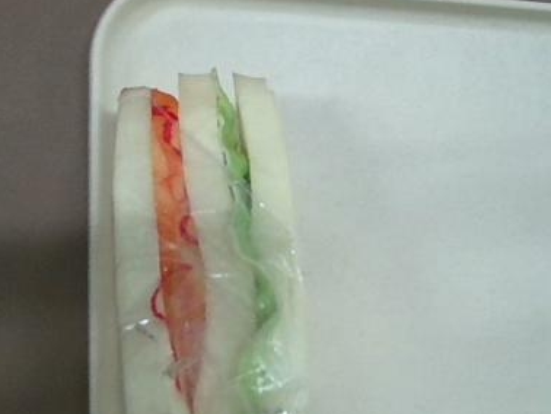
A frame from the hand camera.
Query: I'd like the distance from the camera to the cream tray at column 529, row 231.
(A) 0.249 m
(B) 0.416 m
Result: A
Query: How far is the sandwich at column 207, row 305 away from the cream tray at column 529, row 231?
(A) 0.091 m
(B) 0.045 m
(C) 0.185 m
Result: C
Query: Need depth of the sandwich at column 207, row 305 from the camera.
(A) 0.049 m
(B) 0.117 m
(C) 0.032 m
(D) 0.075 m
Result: B
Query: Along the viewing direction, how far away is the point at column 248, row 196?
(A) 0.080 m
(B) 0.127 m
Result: B
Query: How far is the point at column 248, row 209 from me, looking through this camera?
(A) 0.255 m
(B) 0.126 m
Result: B
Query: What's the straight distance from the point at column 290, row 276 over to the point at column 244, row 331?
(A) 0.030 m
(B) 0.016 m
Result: B
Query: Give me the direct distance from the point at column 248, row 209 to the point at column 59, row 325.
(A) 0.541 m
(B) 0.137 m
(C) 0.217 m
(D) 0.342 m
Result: B
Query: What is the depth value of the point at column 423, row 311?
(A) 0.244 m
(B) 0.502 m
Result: A
